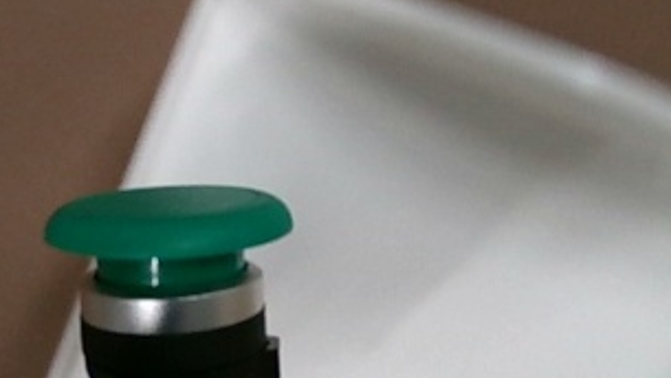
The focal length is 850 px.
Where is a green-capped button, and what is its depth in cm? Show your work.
Location: (157, 240)
Edges: (47, 241), (271, 241)
Span in the image = 271 - 47 = 224 px
Physical span ≈ 3.6 cm
Distance = focal length · physical span / span in the image = 850 · 3.6 / 224 = 13.7 cm
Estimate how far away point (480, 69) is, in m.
0.288
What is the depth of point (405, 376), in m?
0.300
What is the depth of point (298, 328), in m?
0.295
